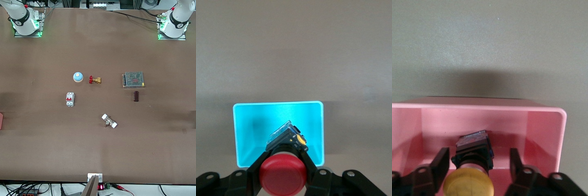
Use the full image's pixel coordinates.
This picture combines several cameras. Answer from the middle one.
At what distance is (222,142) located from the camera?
325 mm

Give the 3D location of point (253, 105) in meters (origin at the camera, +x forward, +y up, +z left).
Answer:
(0.315, -0.015, 0.080)

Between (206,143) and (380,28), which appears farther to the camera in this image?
(206,143)

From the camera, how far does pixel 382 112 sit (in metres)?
0.314

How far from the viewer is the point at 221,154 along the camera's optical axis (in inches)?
12.89

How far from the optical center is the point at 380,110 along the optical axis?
0.314 metres

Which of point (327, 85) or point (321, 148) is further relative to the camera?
point (327, 85)

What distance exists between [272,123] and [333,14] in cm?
24.2

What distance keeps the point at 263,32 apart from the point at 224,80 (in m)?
0.121

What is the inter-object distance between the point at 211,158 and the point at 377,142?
0.345 meters

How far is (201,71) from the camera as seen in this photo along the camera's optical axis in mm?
315

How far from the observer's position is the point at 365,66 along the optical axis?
30.7cm

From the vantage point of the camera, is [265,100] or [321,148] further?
[265,100]

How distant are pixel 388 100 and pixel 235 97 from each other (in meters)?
0.306

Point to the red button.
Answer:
[283,174]

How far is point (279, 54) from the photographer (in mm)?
309

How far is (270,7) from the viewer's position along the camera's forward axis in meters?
0.302

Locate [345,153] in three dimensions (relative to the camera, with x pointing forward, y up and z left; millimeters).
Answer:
(323, -115, -106)

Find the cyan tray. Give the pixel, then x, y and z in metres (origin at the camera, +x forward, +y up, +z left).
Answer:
(245, 122), at (0.284, -0.044, 0.087)
